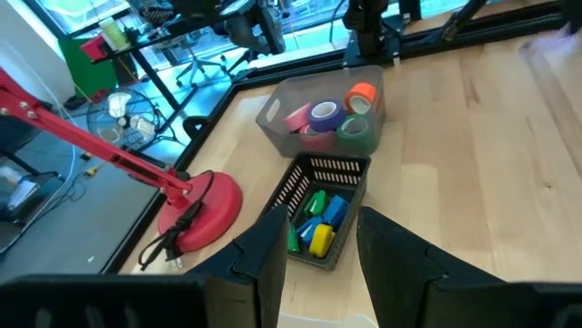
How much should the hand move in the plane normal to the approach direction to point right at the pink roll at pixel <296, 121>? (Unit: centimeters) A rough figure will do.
Left 1 cm; down 5 cm
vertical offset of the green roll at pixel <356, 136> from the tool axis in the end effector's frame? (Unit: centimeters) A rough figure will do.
Down 5 cm
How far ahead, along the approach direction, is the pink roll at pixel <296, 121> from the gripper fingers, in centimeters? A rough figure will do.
Approximately 43 cm
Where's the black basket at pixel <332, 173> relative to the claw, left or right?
Right
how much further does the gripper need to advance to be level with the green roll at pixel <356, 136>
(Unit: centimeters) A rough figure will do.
Approximately 34 cm
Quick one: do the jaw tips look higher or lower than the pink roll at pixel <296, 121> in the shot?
Lower
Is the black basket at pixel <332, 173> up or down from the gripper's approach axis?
Down
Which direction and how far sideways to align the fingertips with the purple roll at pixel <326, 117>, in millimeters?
Right 41 mm
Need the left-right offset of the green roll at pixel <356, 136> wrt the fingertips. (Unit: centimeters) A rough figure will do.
Right 9 cm
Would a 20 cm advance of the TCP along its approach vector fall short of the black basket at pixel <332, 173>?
Yes
